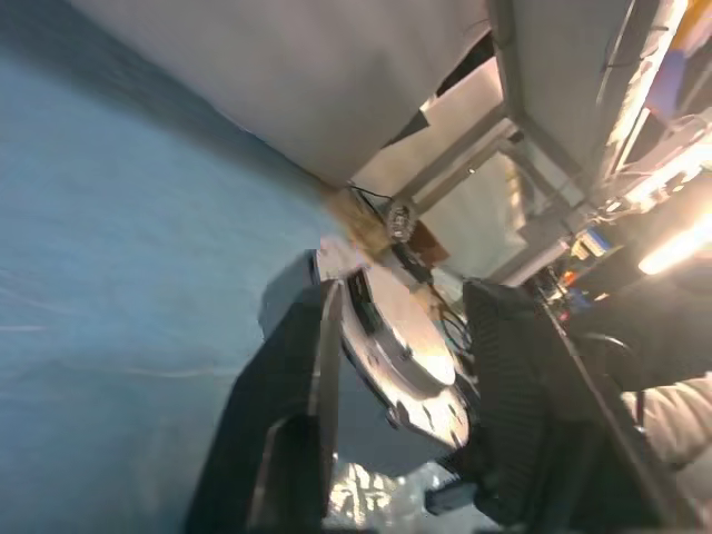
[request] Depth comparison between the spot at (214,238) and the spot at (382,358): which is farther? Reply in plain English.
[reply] That would be the spot at (214,238).
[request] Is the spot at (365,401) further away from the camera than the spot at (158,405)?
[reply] No
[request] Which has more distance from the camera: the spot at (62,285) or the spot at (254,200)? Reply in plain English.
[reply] The spot at (254,200) is further.
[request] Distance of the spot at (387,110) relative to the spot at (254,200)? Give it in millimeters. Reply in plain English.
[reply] About 467 mm.
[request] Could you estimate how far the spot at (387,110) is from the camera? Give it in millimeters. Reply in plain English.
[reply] I'd say 845 mm.
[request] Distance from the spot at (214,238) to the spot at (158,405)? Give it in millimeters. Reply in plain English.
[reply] I'd say 177 mm.
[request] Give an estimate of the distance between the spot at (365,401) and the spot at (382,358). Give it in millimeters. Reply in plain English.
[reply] Looks like 19 mm.
